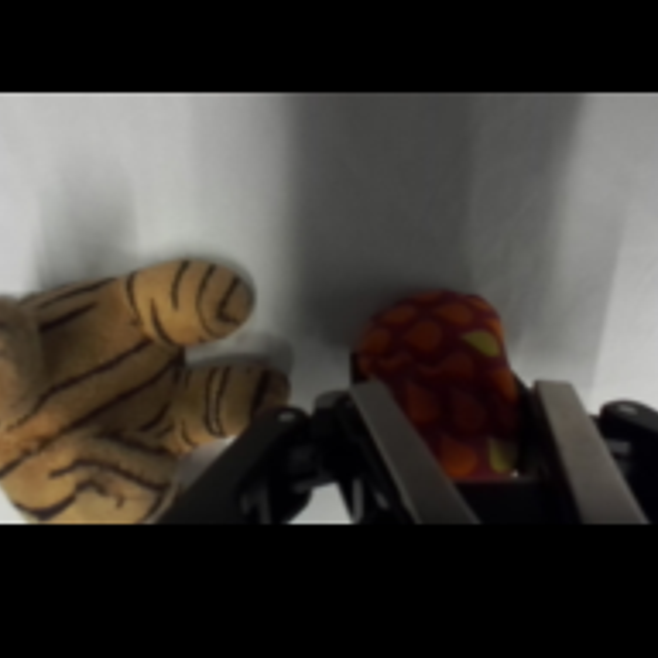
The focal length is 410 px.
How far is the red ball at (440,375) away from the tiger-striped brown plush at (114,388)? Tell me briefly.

About 10.2 cm.

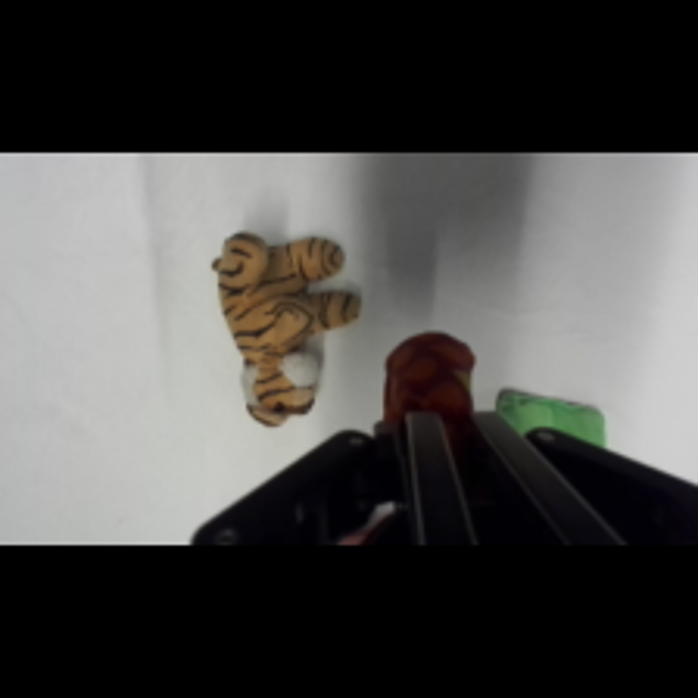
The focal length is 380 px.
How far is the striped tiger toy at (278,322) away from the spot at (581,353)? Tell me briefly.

About 23.2 cm.

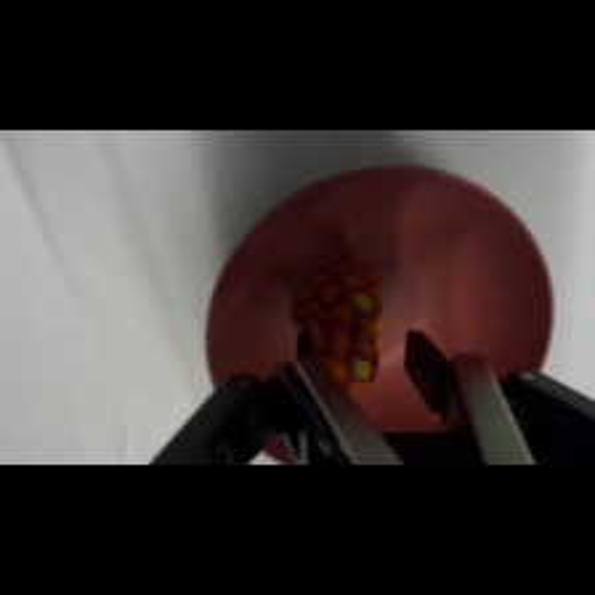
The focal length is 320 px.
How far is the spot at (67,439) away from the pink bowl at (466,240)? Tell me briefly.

About 30.8 cm.

